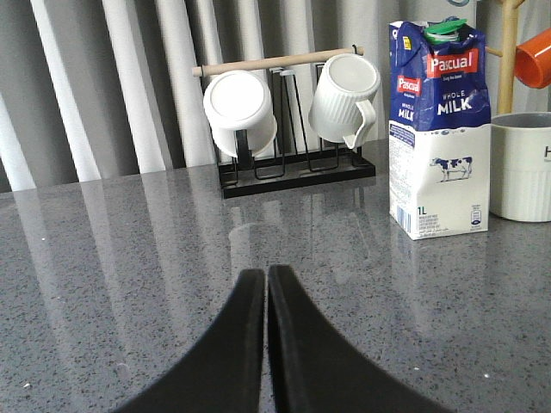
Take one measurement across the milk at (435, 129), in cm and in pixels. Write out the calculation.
True size ~ 9.4 cm
Edge pixels: (389, 129), (490, 129)
Apparent size = 490 - 389 = 101 px
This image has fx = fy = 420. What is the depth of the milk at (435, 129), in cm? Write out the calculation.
Distance from the camera = focal length * true size / apparent size = 420 * 9.4 / 101 = 39.1 cm
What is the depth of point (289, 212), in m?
0.522
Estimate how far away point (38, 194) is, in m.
0.732
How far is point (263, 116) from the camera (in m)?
0.527
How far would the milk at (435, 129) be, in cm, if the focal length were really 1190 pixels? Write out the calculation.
Distance from the camera = focal length * true size / apparent size = 1190 * 9.4 / 101 = 110.8 cm
